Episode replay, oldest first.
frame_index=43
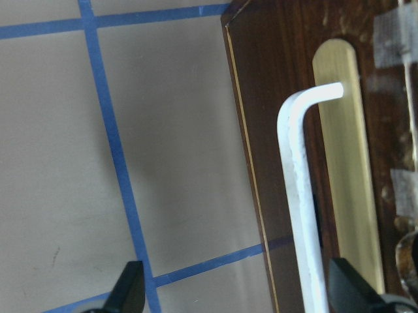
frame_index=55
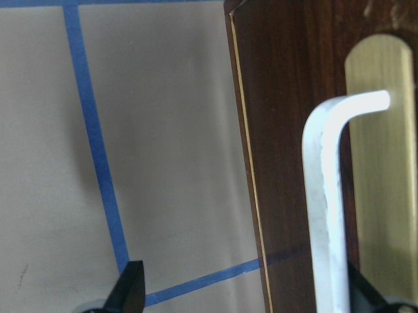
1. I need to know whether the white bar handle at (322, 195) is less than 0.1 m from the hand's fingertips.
Yes
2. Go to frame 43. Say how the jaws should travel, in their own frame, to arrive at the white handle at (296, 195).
Head 0.03 m right, 0.04 m up and 0.01 m back.
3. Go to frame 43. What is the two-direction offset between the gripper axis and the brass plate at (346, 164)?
The move is 0.06 m right and 0.05 m up.
